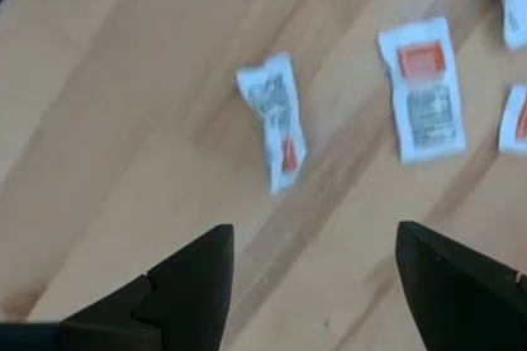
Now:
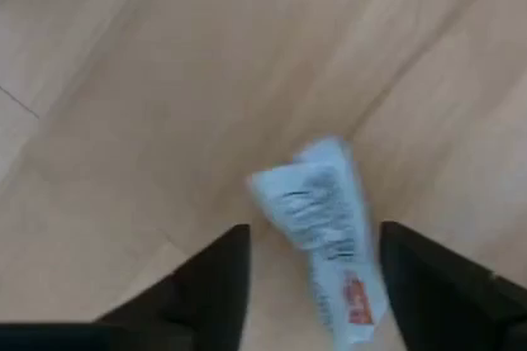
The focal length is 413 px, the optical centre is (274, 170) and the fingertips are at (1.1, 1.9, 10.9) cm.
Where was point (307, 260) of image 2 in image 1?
[262, 124]
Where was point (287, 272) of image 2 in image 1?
[245, 137]
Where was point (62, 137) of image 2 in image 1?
[99, 58]
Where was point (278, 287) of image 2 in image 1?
[238, 148]
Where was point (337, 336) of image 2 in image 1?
[277, 176]
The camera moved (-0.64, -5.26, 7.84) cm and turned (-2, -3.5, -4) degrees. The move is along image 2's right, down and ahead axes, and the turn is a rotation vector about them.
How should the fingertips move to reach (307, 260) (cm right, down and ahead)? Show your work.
In image 1: (262, 124)
Lens distortion: small
Corrected for the turn = (262, 124) rotated by (2, 3.5, 4) degrees = (291, 109)
Disparity in y = 109 - 260 = -151 px
Pixels from centre = 109 - 170 = -61 px
Depth = (focal length · move down - pixels from centre · move ahead) / disparity = (413 · (-5.26) - (-61) · 7.84) / (-151) = (-2172.38 - (-478.24)) / (-151) = -1694.14 / (-151) = 11.2 cm
Right of the camera = (x - centre x) · depth / focal length = (307 - 274) · 11.2 / 413 = 0.9 cm
Down from the camera = (y - centre y) · depth / focal length = (260 - 170) · 11.2 / 413 = 2.4 cm
Offset = (right, down, depth) - fingertips = (0.9, 2.4, 11.2) - (1.1, 1.9, 10.9) = (-0.2, 0.5, 0.3) cm
Is that point where the fingertips would close? yes
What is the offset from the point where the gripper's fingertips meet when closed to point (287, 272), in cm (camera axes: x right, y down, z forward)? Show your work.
In image 1: (245, 137)
Lens distortion: small
Corrected for the turn = (245, 137) rotated by (2, 3.5, 4) degrees = (273, 121)
Disparity in y = 121 - 272 = -151 px
Pixels from centre = 121 - 170 = -49 px
Depth = (focal length · move down - pixels from centre · move ahead) / disparity = (413 · (-5.26) - (-49) · 7.84) / (-151) = (-2172.38 - (-384.16)) / (-151) = -1788.22 / (-151) = 11.8 cm
Right of the camera = (x - centre x) · depth / focal length = (287 - 274) · 11.8 / 413 = 0.4 cm
Down from the camera = (y - centre y) · depth / focal length = (272 - 170) · 11.8 / 413 = 2.9 cm
Offset = (right, down, depth) - fingertips = (0.4, 2.9, 11.8) - (1.1, 1.9, 10.9) = (-0.7, 1.0, 0.9) cm
Is that point where the fingertips would close? maybe
